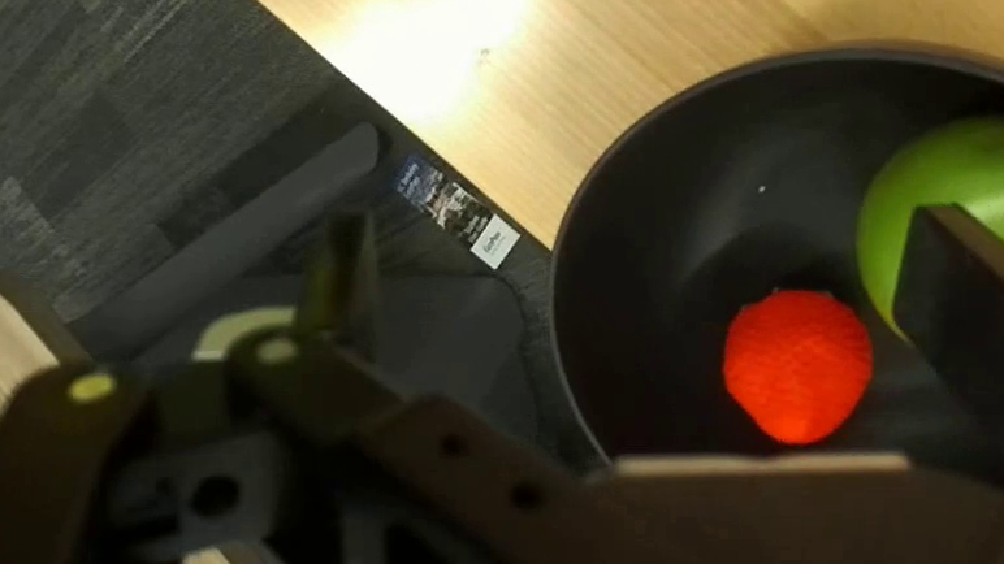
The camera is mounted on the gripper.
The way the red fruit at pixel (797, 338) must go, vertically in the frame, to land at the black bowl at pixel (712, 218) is up.
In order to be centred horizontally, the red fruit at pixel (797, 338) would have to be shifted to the left.
